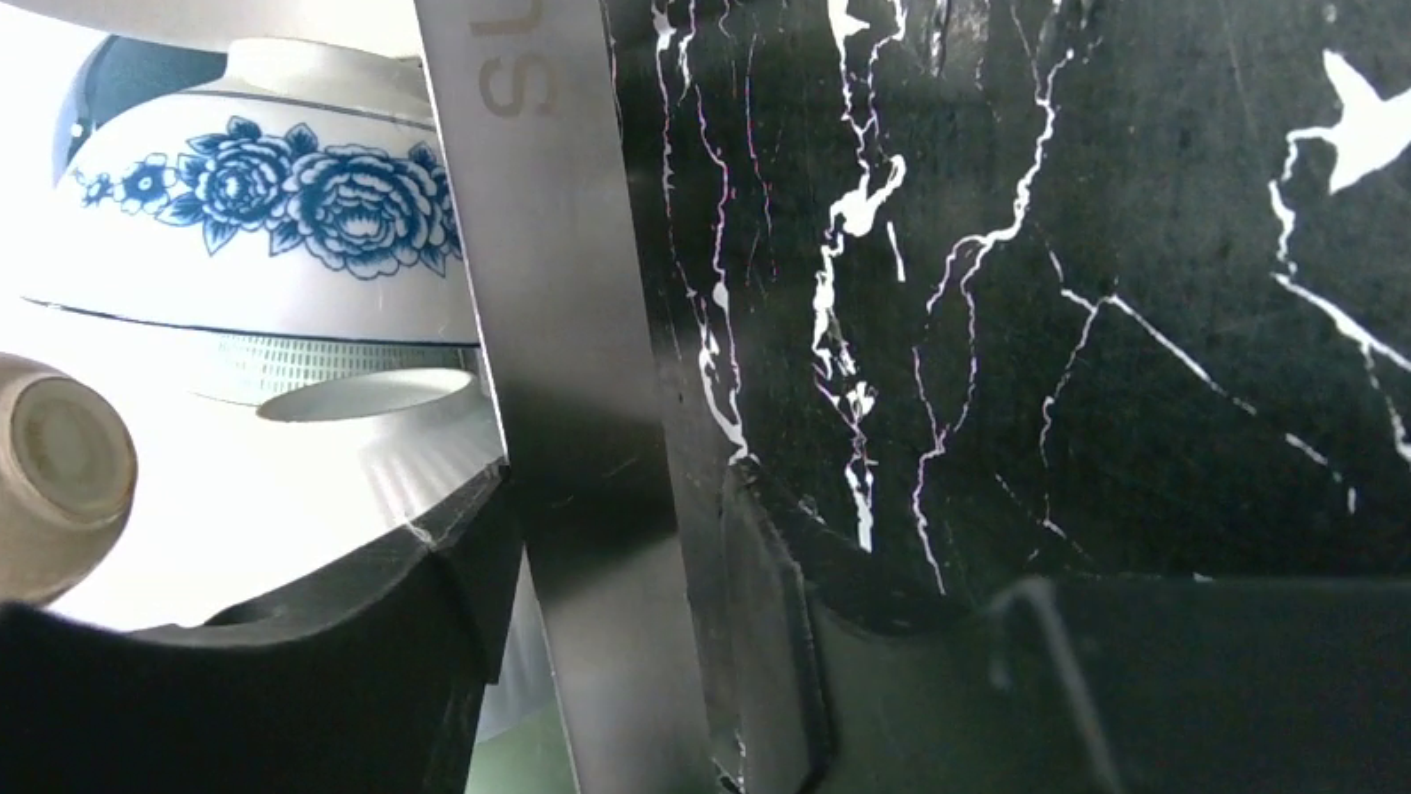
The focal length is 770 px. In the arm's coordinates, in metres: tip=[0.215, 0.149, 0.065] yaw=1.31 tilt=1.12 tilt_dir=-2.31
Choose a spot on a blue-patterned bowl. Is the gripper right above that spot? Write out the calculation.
Blue-patterned bowl: at (252, 212)
Spot straight below the gripper: (834, 407)
Gap right in the picture ≈ -0.036 m
Gap up in the picture ≈ 0.049 m
Picture right, in the arm's axes = (cos(yaw), sin(yaw)) = (cos(1.31), sin(1.31)) = (0.258, 0.966)
Picture up, in the arm's axes = (-sin(yaw), cos(yaw)) = (-0.966, 0.258)
Move = gap right × picture right + gap up × picture up = -0.036 × (0.258, 0.966) + 0.049 × (-0.966, 0.258) = (-0.057, -0.022) m
Target = tip + move = (0.215, 0.149) + (-0.057, -0.022) = (0.158, 0.127) m
Distance to move = √((-0.057)² + (-0.022)²) = 0.061 m
Lined up (within 0.02 m)? 0.061 ≥ 0.02, so no
